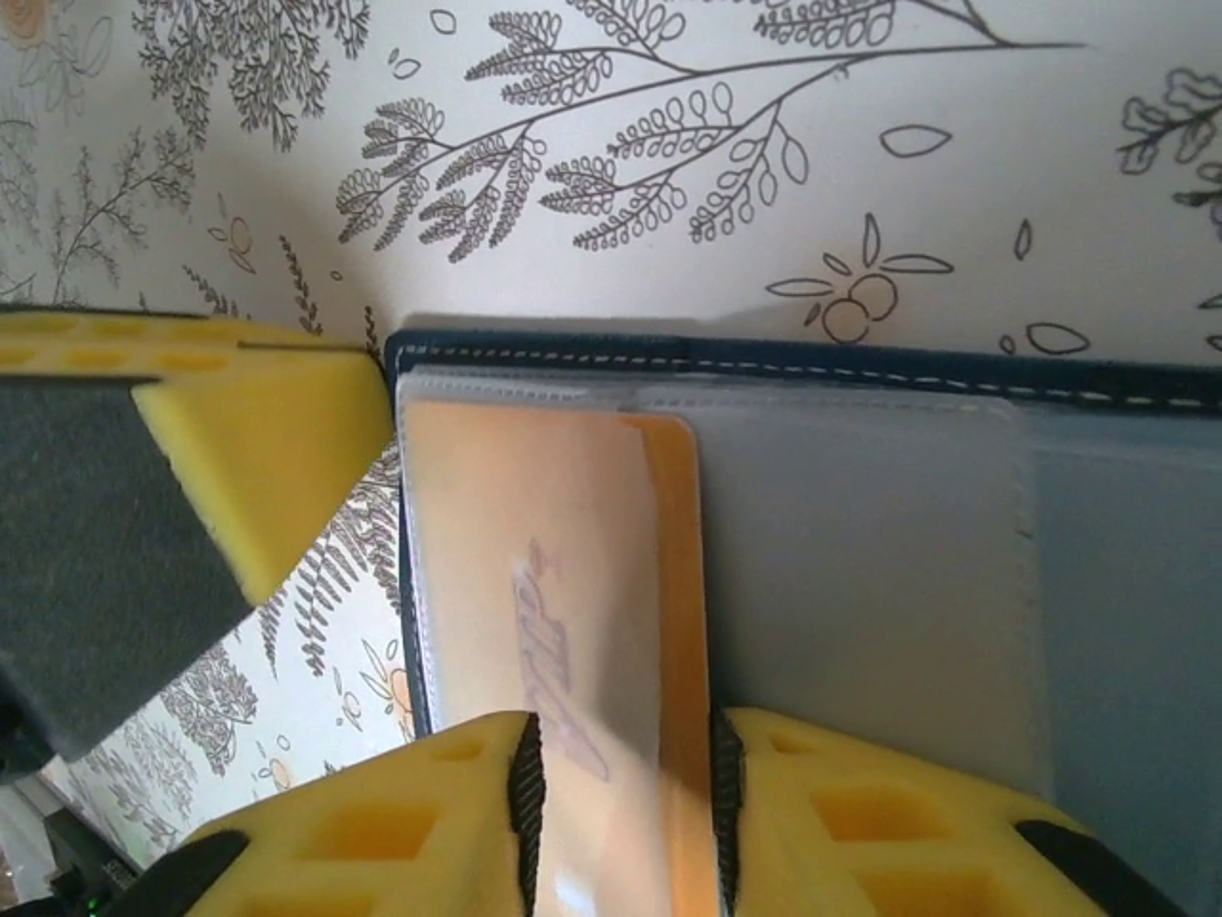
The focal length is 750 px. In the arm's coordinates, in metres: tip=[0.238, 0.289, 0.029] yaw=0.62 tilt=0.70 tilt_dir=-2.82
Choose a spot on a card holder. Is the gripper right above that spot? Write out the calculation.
Card holder: at (965, 549)
Going straight down, the gripper lands at: (640, 730)
Offset right in the picture ≈ 0.034 m
Offset up in the picture ≈ 0.030 m
Picture right, in the arm's axes = (cos(yaw), sin(yaw)) = (cos(0.62), sin(0.62)) = (0.814, 0.581)
Picture up, in the arm's axes = (-sin(yaw), cos(yaw)) = (-0.581, 0.814)
Move = offset right × picture right + offset up × picture up = 0.034 × (0.814, 0.581) + 0.030 × (-0.581, 0.814) = (0.010, 0.044) m
Goal = tip + move = (0.238, 0.289) + (0.010, 0.044) = (0.248, 0.333) m
Distance to move = √(0.010² + 0.044²) = 0.045 m
Lined up (within 0.02 m)? 0.045 ≥ 0.02, so no
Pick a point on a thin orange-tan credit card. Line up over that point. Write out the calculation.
Thin orange-tan credit card: at (554, 520)
Going straight down, the gripper lands at: (640, 730)
Offset right in the picture ≈ -0.014 m
Offset up in the picture ≈ 0.026 m
Picture right, in the arm's axes = (cos(yaw), sin(yaw)) = (cos(0.62), sin(0.62)) = (0.814, 0.581)
Picture up, in the arm's axes = (-sin(yaw), cos(yaw)) = (-0.581, 0.814)
Move = offset right × picture right + offset up × picture up = -0.014 × (0.814, 0.581) + 0.026 × (-0.581, 0.814) = (-0.027, 0.013) m
Goal = tip + move = (0.238, 0.289) + (-0.027, 0.013) = (0.211, 0.302) m
Distance to move = √((-0.027)² + 0.013²) = 0.030 m
Lined up before moving (within 0.02 m)? 0.030 ≥ 0.02, so no
